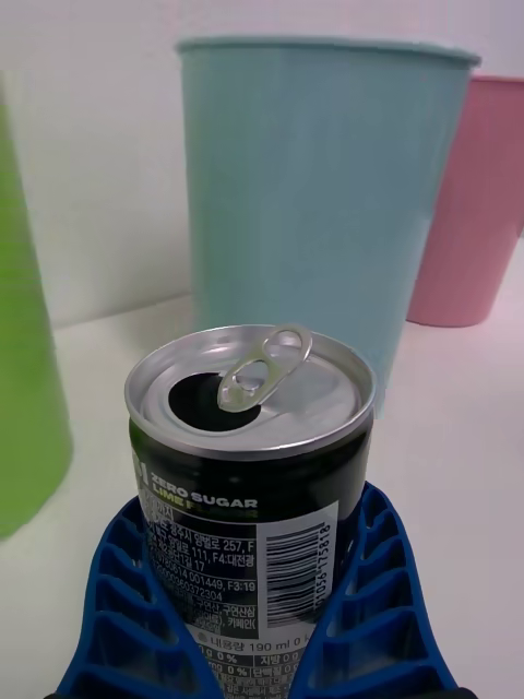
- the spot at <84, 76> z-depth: 0.341 m
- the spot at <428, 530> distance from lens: 0.231 m
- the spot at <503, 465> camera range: 0.275 m
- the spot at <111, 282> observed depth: 0.431 m
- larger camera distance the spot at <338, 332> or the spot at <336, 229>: The spot at <338, 332>
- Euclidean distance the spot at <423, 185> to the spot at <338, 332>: 0.087 m
